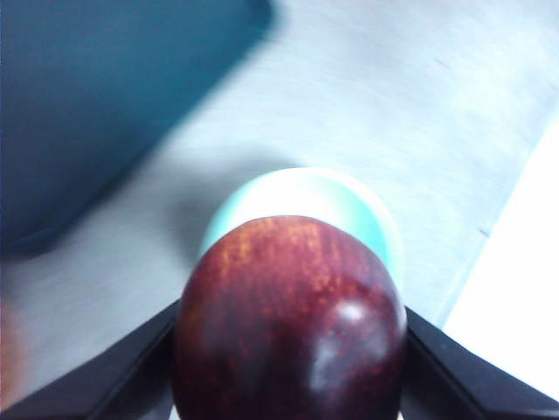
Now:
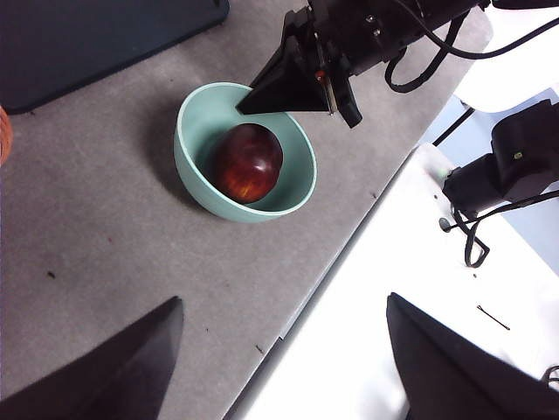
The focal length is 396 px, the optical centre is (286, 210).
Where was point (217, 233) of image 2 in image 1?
hidden
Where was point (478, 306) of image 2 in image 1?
out of view
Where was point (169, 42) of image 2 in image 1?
[200, 93]
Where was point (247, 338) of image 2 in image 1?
out of view
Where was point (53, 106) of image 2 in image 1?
[78, 231]
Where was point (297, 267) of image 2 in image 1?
hidden
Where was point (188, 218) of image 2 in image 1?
hidden
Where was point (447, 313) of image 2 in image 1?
out of view
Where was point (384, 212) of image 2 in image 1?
[498, 253]
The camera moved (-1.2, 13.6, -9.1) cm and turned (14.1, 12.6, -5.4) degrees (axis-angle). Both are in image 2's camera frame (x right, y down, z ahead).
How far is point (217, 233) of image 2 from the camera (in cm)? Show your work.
Match in image 1: hidden, so can't triangulate
Estimated depth ≈ 33.5 cm
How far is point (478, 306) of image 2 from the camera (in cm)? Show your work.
Match in image 1: out of view, so can't triangulate
Estimated depth ≈ 46.8 cm
